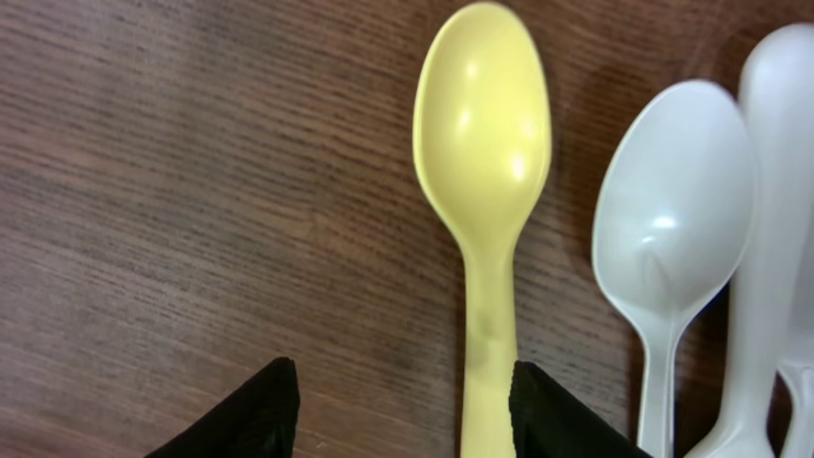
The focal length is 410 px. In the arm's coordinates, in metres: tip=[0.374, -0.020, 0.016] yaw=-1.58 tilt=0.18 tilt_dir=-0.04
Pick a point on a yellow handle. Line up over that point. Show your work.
Yellow handle: at (485, 349)
Going straight down, the gripper lands at: (402, 322)
Offset right in the picture ≈ 0.023 m
Offset up in the picture ≈ -0.005 m
Picture right, in the arm's axes = (cos(yaw), sin(yaw)) = (cos(-1.58), sin(-1.58)) = (-0.009, -1.000)
Picture up, in the arm's axes = (-sin(yaw), cos(yaw)) = (1.000, -0.009)
Move = offset right · picture right + offset up · picture up = 0.023 · (-0.009, -1.000) + (-0.005) · (1.000, -0.009) = (-0.005, -0.023) m
Goal = tip + move = (0.374, -0.020) + (-0.005, -0.023) = (0.369, -0.043) m
Length of the move = √((-0.005)² + (-0.023)²) = 0.024 m
Lined up before moving (within 0.02 m)? 0.024 ≥ 0.02, so no
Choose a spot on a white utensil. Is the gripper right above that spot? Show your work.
White utensil: at (677, 196)
Going straight down, the gripper lands at: (402, 322)
Offset right in the picture ≈ 0.065 m
Offset up in the picture ≈ 0.041 m
Picture right, in the arm's axes = (cos(yaw), sin(yaw)) = (cos(-1.58), sin(-1.58)) = (-0.009, -1.000)
Picture up, in the arm's axes = (-sin(yaw), cos(yaw)) = (1.000, -0.009)
Move = offset right · picture right + offset up · picture up = 0.065 · (-0.009, -1.000) + 0.041 · (1.000, -0.009) = (0.040, -0.065) m
Goal = tip + move = (0.374, -0.020) + (0.040, -0.065) = (0.414, -0.085) m
Length of the move = √(0.040² + (-0.065)²) = 0.076 m
Lined up (within 0.02 m)? 0.076 ≥ 0.02, so no
